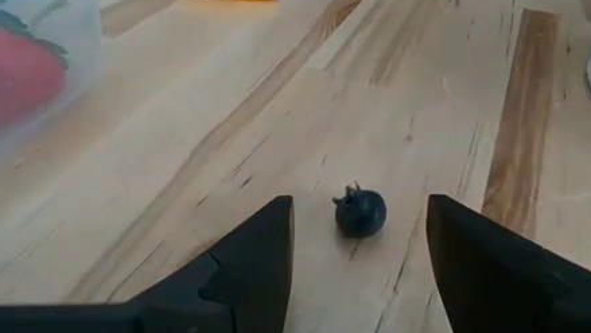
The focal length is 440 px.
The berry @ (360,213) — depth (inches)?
Approximately 4.9 in
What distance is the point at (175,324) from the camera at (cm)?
Approximately 4.4 cm
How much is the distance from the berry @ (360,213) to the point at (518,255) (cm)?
Approximately 5.6 cm
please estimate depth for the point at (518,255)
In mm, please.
Approximately 71 mm
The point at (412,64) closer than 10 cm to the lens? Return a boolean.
False
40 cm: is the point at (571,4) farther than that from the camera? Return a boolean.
False
